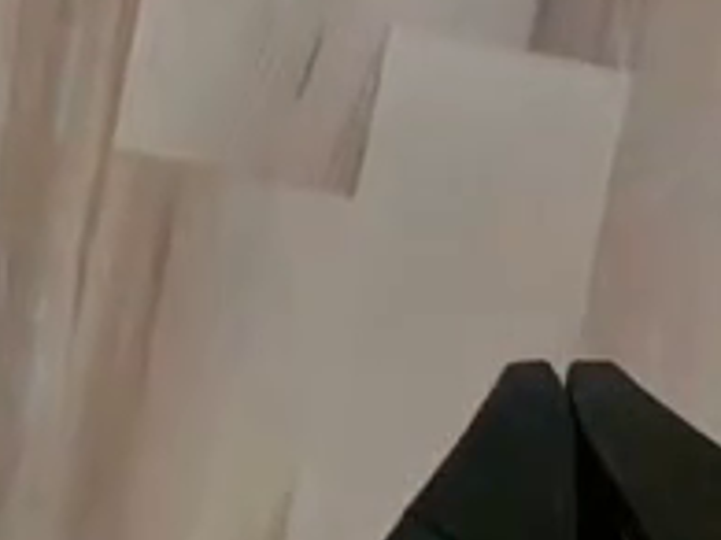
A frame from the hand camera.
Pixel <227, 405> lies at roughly 8.6 inches from the camera.
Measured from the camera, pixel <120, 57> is 8.5 inches away.
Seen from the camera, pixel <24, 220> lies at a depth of 8.6 inches.
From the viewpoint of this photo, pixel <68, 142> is 8.5 inches away.
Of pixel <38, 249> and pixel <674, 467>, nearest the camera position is pixel <674, 467>.
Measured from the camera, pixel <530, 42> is 8.3 inches away.
